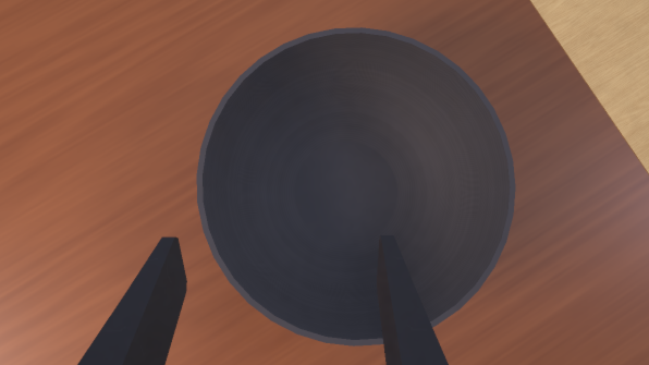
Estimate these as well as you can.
Please determine how far apart the bowl seen at [352, 179] and the spot at pixel [487, 39] are. 13.3 cm
Please determine how far apart the spot at pixel [454, 286] and the spot at pixel [546, 224] are. 9.7 cm
Please determine how far apart the spot at pixel [267, 123] and the spot at pixel [441, 95] are. 10.4 cm
